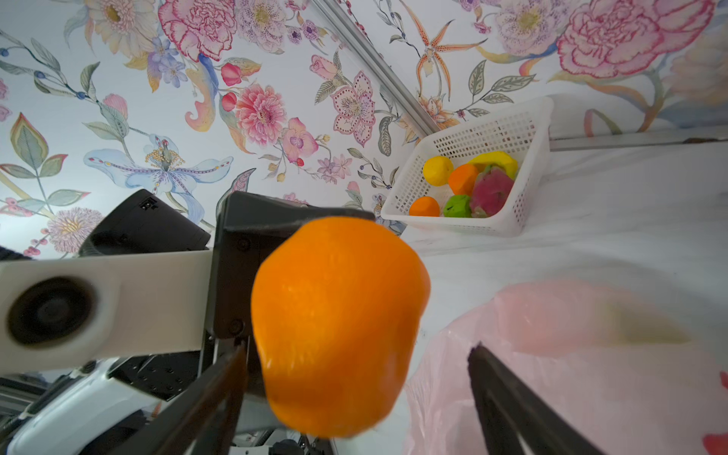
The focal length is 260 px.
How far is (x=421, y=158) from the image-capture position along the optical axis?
72.5 cm

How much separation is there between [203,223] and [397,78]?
2.025 ft

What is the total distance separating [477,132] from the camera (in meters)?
0.59

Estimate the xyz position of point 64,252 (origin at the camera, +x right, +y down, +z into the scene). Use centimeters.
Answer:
(-59.8, 6.6, 52.1)

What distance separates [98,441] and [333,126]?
2.140 feet

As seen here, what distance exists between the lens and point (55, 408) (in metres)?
0.21

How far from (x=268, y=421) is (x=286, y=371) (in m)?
0.05

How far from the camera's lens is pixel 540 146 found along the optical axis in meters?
0.41

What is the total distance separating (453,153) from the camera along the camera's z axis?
68.2 cm

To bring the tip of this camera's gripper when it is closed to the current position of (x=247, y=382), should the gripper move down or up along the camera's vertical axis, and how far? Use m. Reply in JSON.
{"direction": "down", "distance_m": 0.018}

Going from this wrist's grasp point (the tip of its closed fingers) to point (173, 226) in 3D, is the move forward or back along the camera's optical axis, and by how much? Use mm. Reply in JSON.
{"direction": "forward", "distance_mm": 87}

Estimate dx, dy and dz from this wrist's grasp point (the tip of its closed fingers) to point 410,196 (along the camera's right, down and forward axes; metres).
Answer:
(0.151, -0.108, 0.608)

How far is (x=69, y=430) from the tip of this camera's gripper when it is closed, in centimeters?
30.0

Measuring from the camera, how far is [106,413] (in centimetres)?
21.4

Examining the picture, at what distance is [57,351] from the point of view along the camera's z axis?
8.4 centimetres

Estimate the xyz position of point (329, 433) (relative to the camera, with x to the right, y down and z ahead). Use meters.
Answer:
(-0.008, 0.063, 0.080)

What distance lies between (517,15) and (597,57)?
5.24 inches

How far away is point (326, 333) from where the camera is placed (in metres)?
0.07

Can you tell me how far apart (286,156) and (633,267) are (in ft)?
2.19

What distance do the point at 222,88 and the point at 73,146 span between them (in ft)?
0.99

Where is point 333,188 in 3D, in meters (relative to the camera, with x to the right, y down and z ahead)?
(-0.063, -0.080, 0.726)

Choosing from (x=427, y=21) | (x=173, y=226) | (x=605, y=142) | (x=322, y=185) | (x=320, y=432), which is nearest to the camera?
(x=320, y=432)

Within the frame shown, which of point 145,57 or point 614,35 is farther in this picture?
point 145,57

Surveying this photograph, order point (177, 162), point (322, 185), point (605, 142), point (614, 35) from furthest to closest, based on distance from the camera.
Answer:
point (322, 185) → point (177, 162) → point (605, 142) → point (614, 35)

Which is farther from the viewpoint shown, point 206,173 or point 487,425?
point 206,173

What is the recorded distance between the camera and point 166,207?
0.612 ft

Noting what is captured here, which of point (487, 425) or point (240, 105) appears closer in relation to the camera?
point (487, 425)
